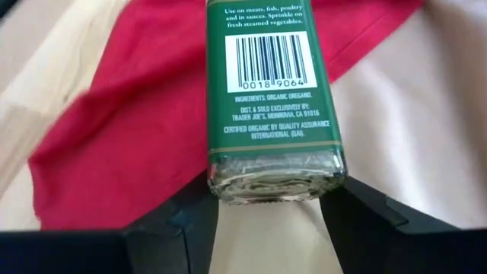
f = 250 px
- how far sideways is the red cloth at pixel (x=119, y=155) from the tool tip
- left: 8.6 centimeters
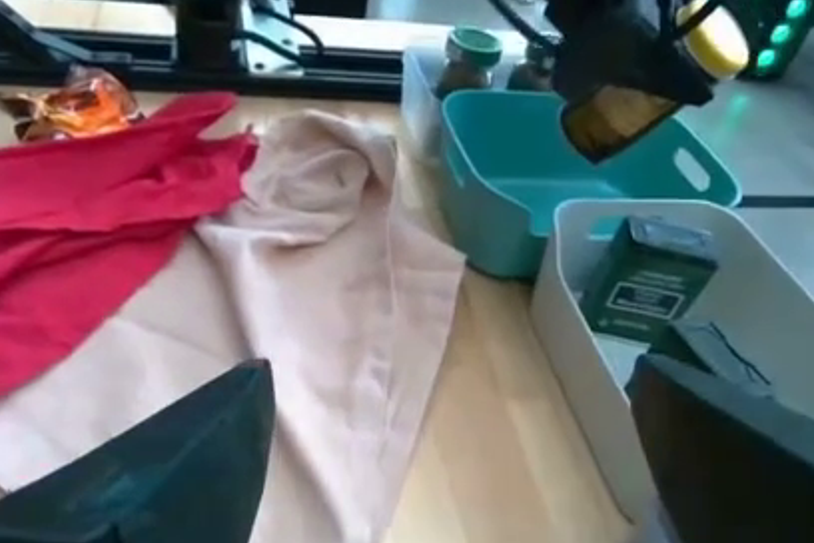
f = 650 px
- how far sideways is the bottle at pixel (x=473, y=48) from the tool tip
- right: 5.0 centimeters
